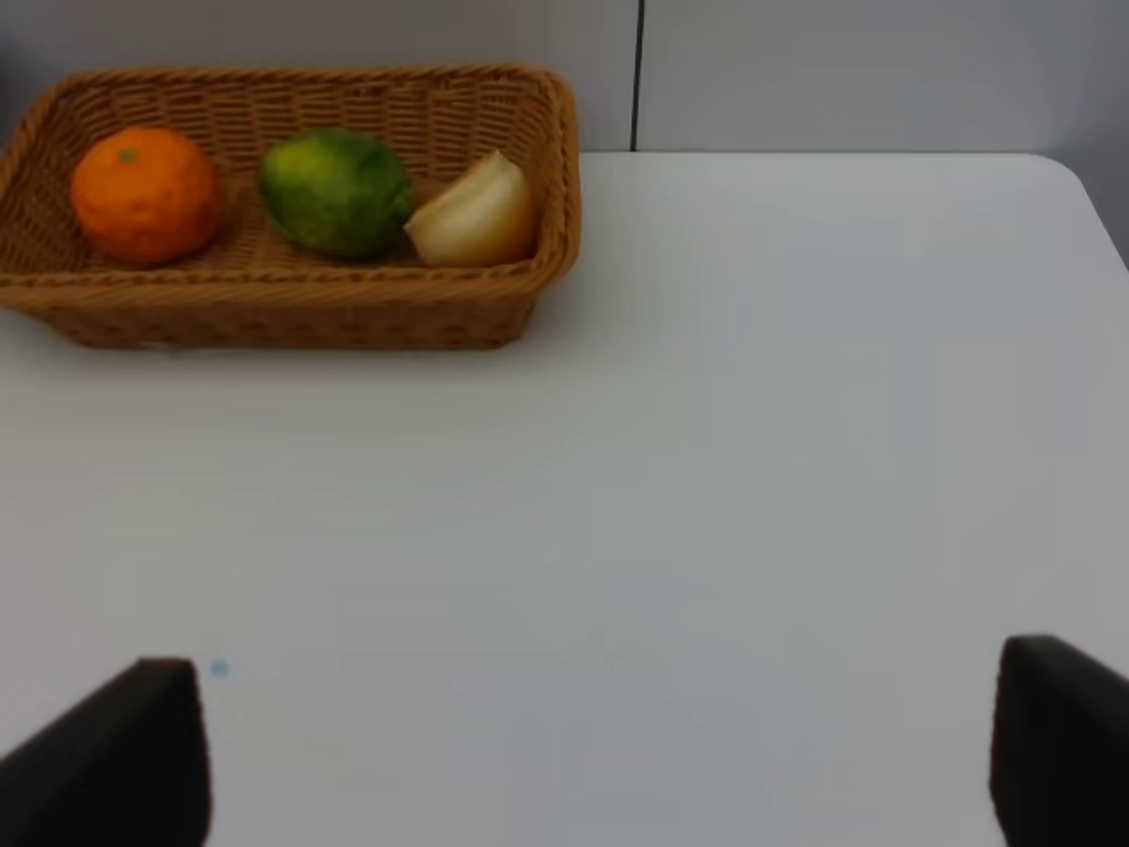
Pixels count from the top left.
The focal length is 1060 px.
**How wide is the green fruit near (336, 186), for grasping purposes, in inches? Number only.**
3.0

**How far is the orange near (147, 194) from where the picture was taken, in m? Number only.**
0.534

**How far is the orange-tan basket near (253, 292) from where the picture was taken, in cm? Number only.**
48.2

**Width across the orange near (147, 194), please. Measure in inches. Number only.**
2.8

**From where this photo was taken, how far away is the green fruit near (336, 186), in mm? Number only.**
534

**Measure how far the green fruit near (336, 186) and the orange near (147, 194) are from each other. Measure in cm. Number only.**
9.3

